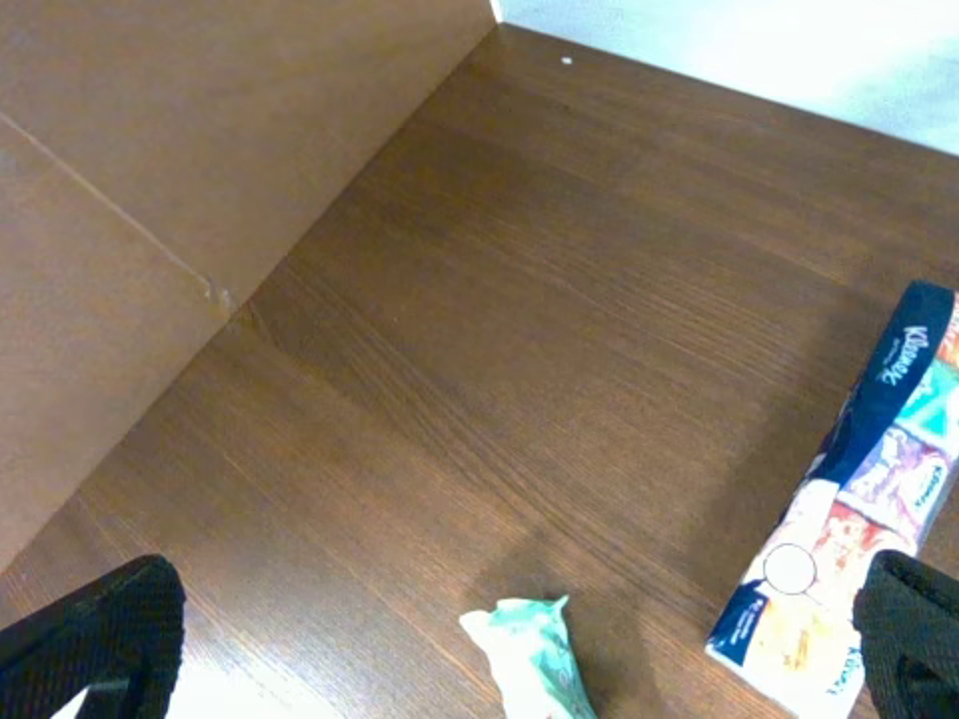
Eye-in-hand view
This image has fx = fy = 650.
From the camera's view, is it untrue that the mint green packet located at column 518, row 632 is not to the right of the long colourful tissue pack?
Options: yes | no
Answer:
no
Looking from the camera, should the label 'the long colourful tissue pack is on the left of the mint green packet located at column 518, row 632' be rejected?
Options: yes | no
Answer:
yes
